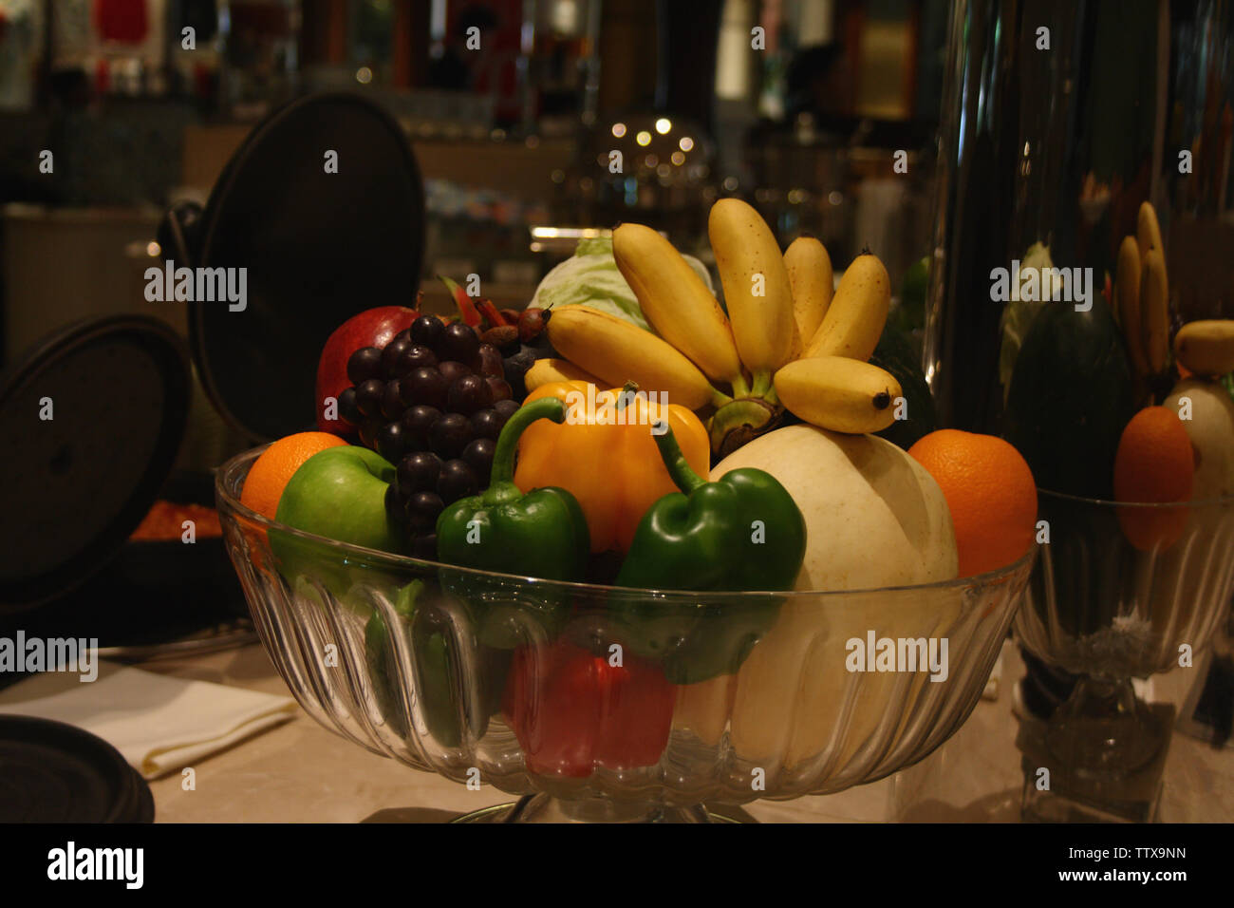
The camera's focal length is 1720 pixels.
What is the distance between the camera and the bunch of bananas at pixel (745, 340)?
94.8 centimeters
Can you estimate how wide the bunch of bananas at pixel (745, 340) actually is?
17.8 centimeters
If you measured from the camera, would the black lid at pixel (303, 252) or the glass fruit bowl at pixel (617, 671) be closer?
the glass fruit bowl
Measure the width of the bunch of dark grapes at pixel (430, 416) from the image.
8.8 centimeters
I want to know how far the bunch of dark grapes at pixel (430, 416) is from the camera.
89.2 centimeters
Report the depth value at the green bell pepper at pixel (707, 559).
80.4 centimeters
